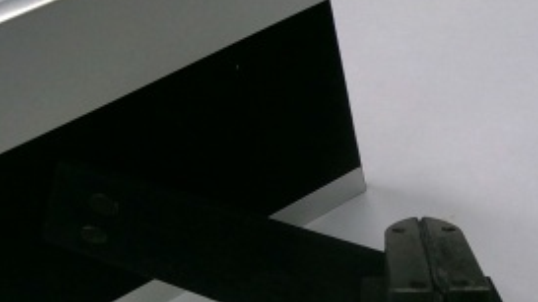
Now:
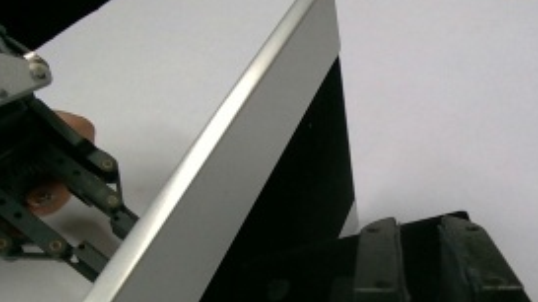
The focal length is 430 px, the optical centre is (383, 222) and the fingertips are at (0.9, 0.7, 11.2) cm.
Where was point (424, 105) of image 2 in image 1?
[432, 78]
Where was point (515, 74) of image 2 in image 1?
[535, 48]
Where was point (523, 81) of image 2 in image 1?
out of view
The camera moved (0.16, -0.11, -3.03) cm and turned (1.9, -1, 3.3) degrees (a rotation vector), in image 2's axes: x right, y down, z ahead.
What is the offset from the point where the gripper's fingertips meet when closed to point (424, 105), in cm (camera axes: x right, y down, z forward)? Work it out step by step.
In image 1: (432, 78)
Lens distortion: small
Corrected for the turn = (432, 78) rotated by (-1.9, 1, -3.3) degrees = (431, 91)
Shift in y = 91 - 105 = -14 px
Pixels from centre = 91 - 222 = -131 px
Depth = (focal length · move down - pixels from centre · move ahead) / shift = (430 · (-0.11) - (-131) · (-3.03)) / (-14) = (-47.3 - 396.93) / (-14) = -444.23 / (-14) = 31.7 cm
Right of the camera = (x - centre x) · depth / focal length = (424 - 383) · 31.7 / 430 = 3.0 cm
Down from the camera = (y - centre y) · depth / focal length = (105 - 222) · 31.7 / 430 = -8.6 cm
From the fingertips = (right, down, depth) - fingertips = (3.0, -8.6, 31.7) - (0.9, 0.7, 11.2) = (2.1, -9.3, 20.5) cm
If I closed now, would that point be between the fingertips? no
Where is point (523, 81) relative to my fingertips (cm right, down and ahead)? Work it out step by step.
In image 1: out of view, so can't triangulate
Depth ≈ 31.7 cm
Right of the camera = (x - centre x) · depth / focal length = (523 - 383) · 31.7 / 430 = 10.3 cm
Down from the camera = (y - centre y) · depth / focal length = (81 - 222) · 31.7 / 430 = -10.4 cm
From the fingertips = (right, down, depth) - fingertips = (10.3, -10.4, 31.7) - (0.9, 0.7, 11.2) = (9.4, -11.1, 20.5) cm
If I closed now, would that point be between the fingertips? no
